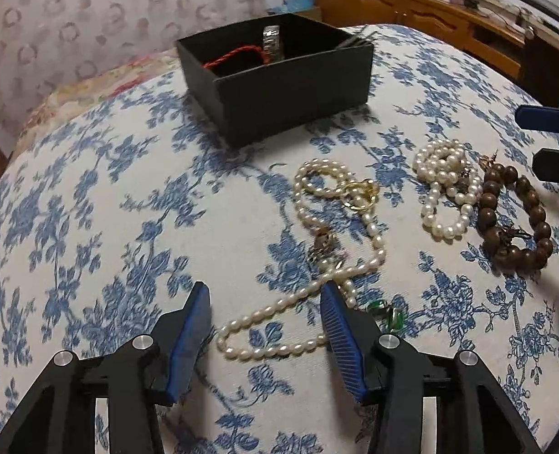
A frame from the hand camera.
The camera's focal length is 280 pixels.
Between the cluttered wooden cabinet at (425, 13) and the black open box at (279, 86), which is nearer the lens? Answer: The black open box
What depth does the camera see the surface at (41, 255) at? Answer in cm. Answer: ~15.0cm
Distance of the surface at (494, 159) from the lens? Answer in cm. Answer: ~16.8cm
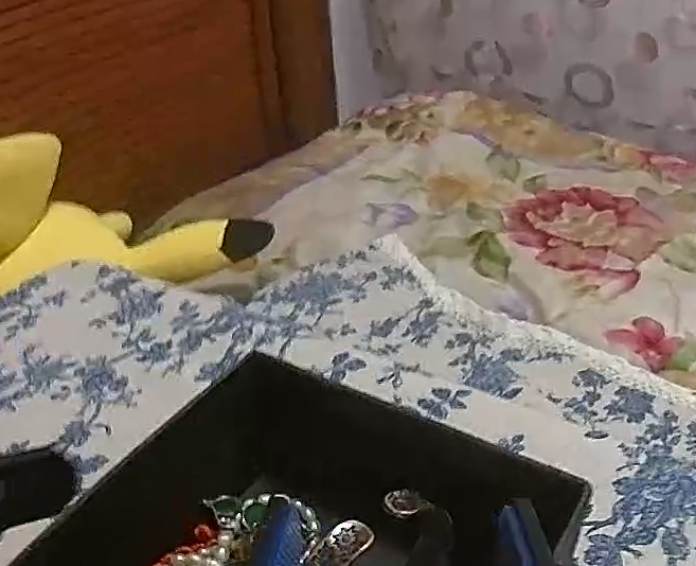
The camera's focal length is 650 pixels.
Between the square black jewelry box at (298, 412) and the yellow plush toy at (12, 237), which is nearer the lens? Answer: The square black jewelry box
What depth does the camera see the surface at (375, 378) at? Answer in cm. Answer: ~30.1cm
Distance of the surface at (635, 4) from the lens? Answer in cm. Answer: ~164.1cm
